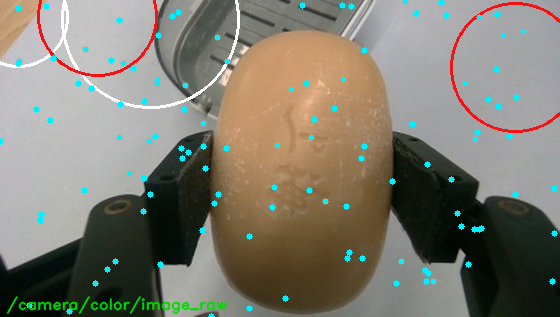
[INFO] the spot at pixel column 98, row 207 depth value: 7.1 cm
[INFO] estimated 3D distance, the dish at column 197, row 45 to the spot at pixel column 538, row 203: 22.9 cm
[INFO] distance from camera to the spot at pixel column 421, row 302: 17.6 cm
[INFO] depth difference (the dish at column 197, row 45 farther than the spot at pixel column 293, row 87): 8.2 cm
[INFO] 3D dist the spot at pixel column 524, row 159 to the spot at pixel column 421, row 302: 11.2 cm
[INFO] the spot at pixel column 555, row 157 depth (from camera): 17.9 cm
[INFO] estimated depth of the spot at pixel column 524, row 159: 18.0 cm
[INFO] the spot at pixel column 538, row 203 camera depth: 17.7 cm
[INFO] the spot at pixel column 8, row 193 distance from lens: 19.7 cm
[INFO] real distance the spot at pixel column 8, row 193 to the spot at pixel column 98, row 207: 19.0 cm
